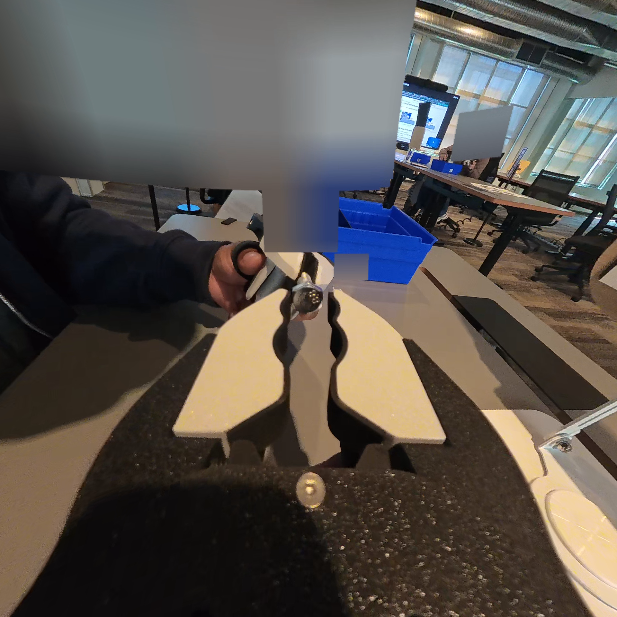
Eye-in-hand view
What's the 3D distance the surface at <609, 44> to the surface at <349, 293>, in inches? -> About 281.8 inches apart.
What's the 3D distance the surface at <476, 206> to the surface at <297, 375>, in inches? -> About 97.3 inches apart.
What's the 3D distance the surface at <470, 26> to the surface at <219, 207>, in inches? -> About 240.2 inches apart.
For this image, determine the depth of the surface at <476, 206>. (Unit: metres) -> The surface at <476, 206> sits about 2.123 metres away.
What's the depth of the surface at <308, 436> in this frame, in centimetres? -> It's roughly 24.4 centimetres from the lens.
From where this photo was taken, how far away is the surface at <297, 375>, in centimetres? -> It's 29.9 centimetres away.
